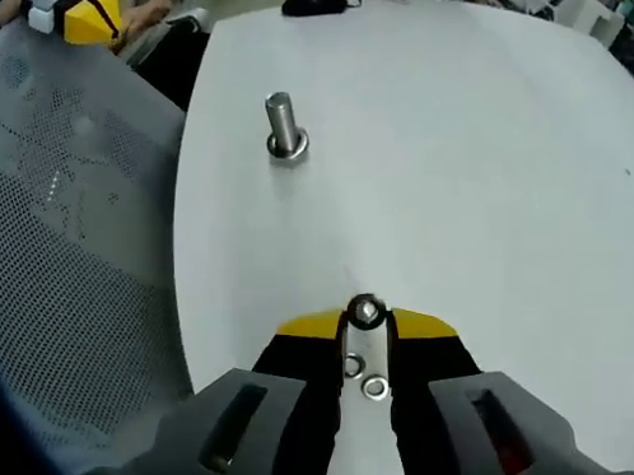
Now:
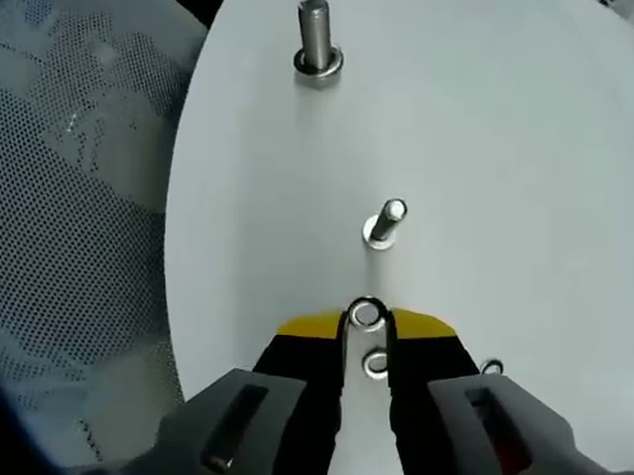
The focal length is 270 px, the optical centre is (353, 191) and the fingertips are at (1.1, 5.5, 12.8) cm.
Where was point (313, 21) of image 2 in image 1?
[280, 114]
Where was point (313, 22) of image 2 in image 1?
[280, 115]
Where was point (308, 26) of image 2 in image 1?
[276, 119]
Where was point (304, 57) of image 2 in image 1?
[275, 142]
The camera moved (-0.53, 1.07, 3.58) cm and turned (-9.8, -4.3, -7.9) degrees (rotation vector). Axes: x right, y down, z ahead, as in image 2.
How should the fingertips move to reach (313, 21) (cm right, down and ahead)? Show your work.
In image 1: (280, 114)
Lens distortion: too large to triangulate
Estimated depth ~ 14.0 cm
Right of the camera ~ -2.4 cm
Down from the camera ~ -10.5 cm
From the fingertips = (right, down, depth) - fingertips = (-2.4, -10.5, 14.0) - (1.1, 5.5, 12.8) = (-3.5, -16.0, 1.2) cm
Between the fingers? no
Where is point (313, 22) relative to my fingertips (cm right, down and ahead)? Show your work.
In image 1: (280, 115)
Lens distortion: too large to triangulate
Estimated depth ~ 14.1 cm
Right of the camera ~ -2.5 cm
Down from the camera ~ -10.4 cm
From the fingertips = (right, down, depth) - fingertips = (-2.5, -10.4, 14.1) - (1.1, 5.5, 12.8) = (-3.6, -15.9, 1.3) cm
Between the fingers? no
